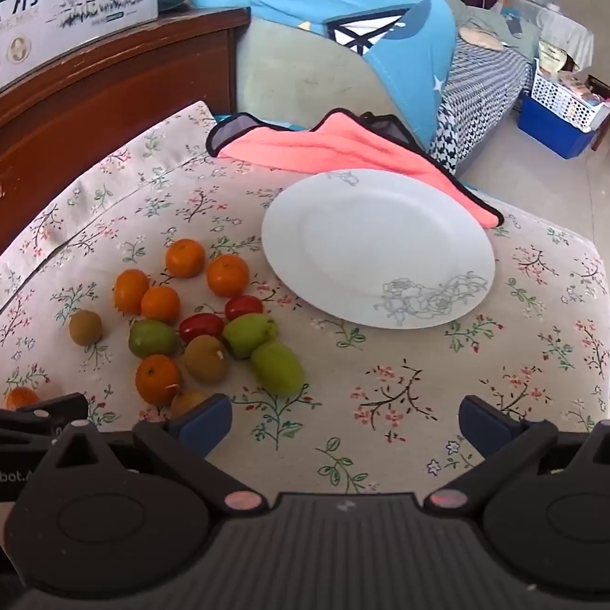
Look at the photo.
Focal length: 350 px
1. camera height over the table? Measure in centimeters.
20.8
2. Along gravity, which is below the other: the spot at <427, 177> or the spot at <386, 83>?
spot at <427, 177>
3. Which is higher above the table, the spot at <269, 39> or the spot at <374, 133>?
spot at <269, 39>
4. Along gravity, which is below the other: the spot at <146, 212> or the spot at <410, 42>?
spot at <146, 212>
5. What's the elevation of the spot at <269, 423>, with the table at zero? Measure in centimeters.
0.0
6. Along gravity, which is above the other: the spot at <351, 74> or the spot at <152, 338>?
spot at <351, 74>
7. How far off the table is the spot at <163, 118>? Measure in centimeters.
3.8
